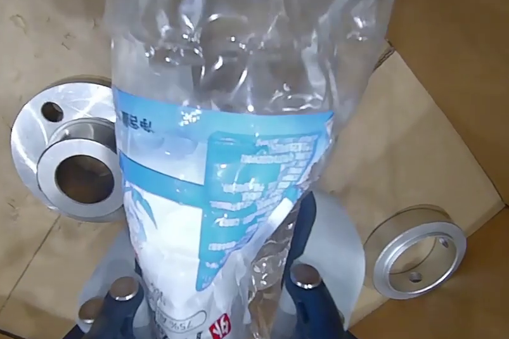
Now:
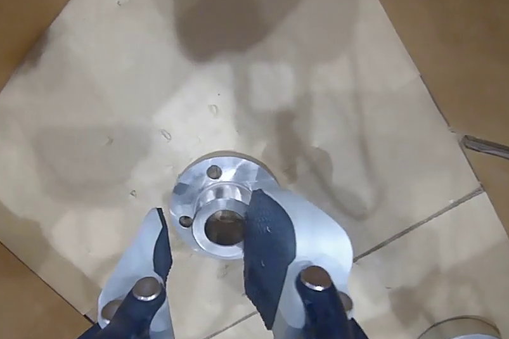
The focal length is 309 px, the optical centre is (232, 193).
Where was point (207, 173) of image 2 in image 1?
[43, 115]
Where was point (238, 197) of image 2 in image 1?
[90, 136]
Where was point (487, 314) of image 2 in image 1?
[431, 199]
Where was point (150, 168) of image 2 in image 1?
out of view
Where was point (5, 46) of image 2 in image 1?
out of view
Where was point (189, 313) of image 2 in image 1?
hidden
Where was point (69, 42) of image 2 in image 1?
out of view
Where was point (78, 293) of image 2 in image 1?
out of view
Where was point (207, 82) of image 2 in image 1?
out of view
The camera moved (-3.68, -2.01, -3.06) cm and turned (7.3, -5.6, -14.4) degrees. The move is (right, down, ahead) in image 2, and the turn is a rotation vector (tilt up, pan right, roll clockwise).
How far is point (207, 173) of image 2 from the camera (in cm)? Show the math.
In image 1: (43, 115)
Lens distortion: small
With the camera's turn undone = (43, 115) rotated by (-7.3, 5.6, 14.4) degrees = (105, 121)
Parallax in x = 105 − 207 = -102 px
Pixels from centre = 105 − 232 = -127 px
Depth = (focal length × move right − pixels from centre × move ahead) / parallax = (309 × (-3.68) − (-127) × (-3.06)) / (-102) = (-1137.12 − 388.62) / (-102) = -1525.74 / (-102) = 15.0 cm
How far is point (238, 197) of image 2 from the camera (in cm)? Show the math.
In image 1: (90, 136)
Lens distortion: small
With the camera's turn undone = (90, 136) rotated by (-7.3, 5.6, 14.4) degrees = (140, 149)
Parallax in x = 140 − 238 = -98 px
Pixels from centre = 140 − 232 = -92 px
Depth = (focal length × move right − pixels from centre × move ahead) / parallax = (309 × (-3.68) − (-92) × (-3.06)) / (-98) = (-1137.12 − 281.52) / (-98) = -1418.64 / (-98) = 14.5 cm
